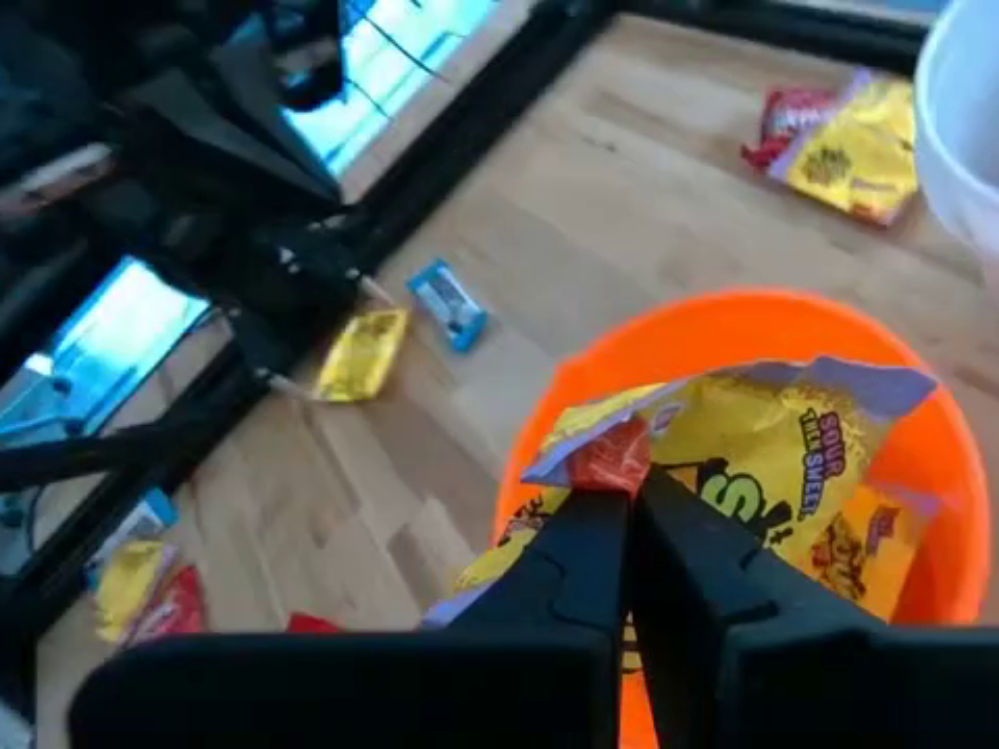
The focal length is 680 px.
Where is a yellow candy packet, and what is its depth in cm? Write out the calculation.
Position in the image: (367, 346)
Edges: (339, 400), (384, 311)
Span in pixels = sqrt((384 - 339)^2 + (400 - 311)^2) = 100 px
True span ≈ 7.6 cm
Depth = focal length * true span / span in pixels = 680 * 7.6 / 100 = 51.7 cm
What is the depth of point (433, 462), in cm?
42.6
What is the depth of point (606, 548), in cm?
7.4
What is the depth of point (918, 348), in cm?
30.4
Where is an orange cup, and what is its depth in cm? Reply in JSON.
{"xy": [735, 325], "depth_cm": 23.4}
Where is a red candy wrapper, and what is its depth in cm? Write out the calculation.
Position in the image: (610, 460)
Edges: (573, 455), (648, 455)
Span in pixels = 648 - 573 = 75 px
True span ≈ 1.1 cm
Depth = focal length * true span / span in pixels = 680 * 1.1 / 75 = 10.0 cm
